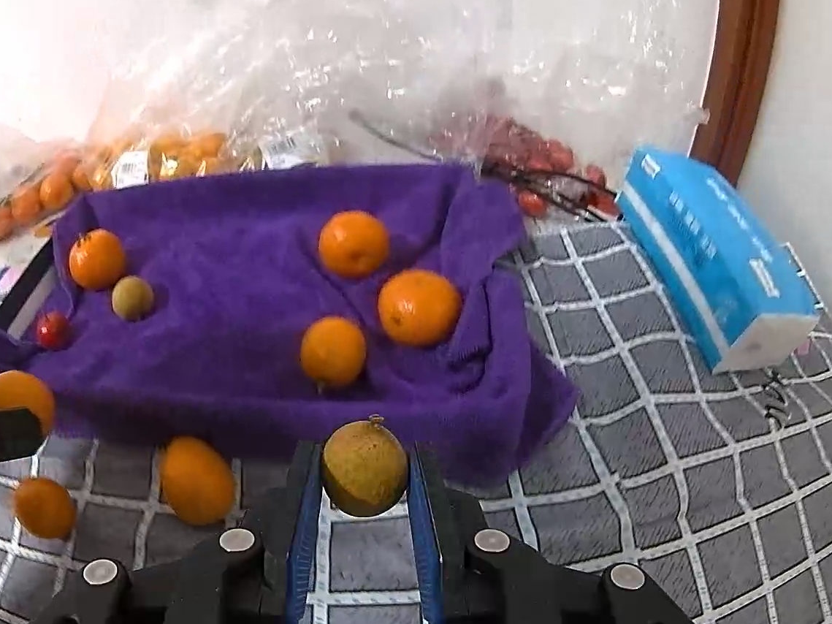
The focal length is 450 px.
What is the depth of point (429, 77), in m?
0.27
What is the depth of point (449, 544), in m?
0.07
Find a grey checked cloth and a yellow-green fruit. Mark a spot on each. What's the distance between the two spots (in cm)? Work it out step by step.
Grey checked cloth: pixel (657, 445), depth ~ 17.7 cm
Yellow-green fruit: pixel (365, 462), depth ~ 10.3 cm
Offset across the image ~ 14.1 cm
Depth offset = 17.7 - 10.3 = 7.4 cm
Total distance = sqrt(offset across the image**2 + depth offset**2) = sqrt(14.1**2 + 7.4**2) = 15.9 cm
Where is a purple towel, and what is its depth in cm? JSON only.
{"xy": [228, 257], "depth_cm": 29.2}
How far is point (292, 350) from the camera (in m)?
0.24
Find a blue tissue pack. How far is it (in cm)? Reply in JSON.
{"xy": [739, 294], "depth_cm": 17.7}
